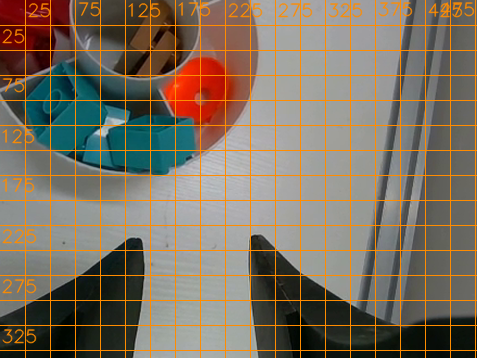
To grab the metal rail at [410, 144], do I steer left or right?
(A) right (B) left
A
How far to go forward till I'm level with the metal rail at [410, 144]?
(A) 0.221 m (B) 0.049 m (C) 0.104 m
A
